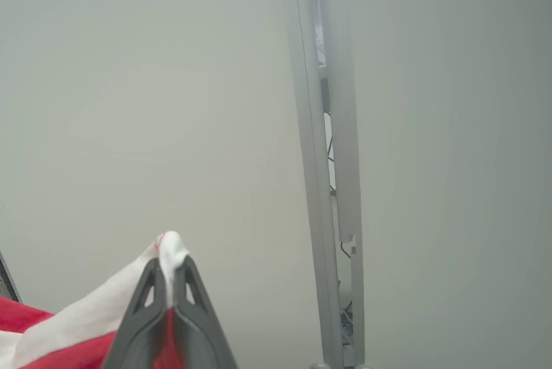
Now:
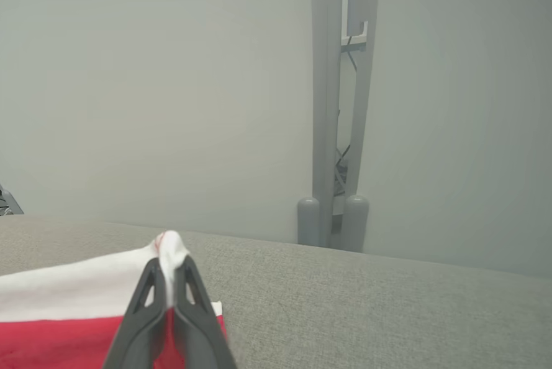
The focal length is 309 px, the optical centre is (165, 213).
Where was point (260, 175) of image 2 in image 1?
[275, 338]
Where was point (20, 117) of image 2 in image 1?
[59, 260]
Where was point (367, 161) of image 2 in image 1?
[372, 336]
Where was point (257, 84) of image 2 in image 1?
[269, 264]
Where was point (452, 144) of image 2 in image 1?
[445, 329]
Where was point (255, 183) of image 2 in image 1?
[270, 344]
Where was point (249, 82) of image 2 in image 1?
[262, 262]
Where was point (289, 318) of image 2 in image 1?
out of view
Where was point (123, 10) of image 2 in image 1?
[159, 199]
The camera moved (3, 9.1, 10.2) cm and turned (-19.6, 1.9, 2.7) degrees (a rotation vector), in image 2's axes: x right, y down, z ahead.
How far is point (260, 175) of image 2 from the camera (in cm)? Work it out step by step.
Match in image 1: (275, 338)
Lens distortion: small
Without the rotation = (275, 338) rotated by (19.6, -1.9, -2.7) degrees = (259, 221)
Shift in y = 221 - 175 = 46 px
Pixels from centre = 221 - 213 = 8 px
Depth = (focal length * move down - pixels from centre * move ahead) / shift = (309 * 9.1 - 8 * 10.2) / 46 = (2811.9 - 81.6) / 46 = 2730.3 / 46 = 59.4 cm
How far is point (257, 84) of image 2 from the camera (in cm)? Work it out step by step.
Match in image 1: (269, 264)
Lens distortion: small
Without the rotation = (269, 264) rotated by (19.6, -1.9, -2.7) degrees = (258, 153)
Shift in y = 153 - 84 = 69 px
Pixels from centre = 153 - 213 = -60 px
Depth = (focal length * move down - pixels from centre * move ahead) / shift = (309 * 9.1 - (-60) * 10.2) / 69 = (2811.9 - (-612)) / 69 = 3423.9 / 69 = 49.6 cm
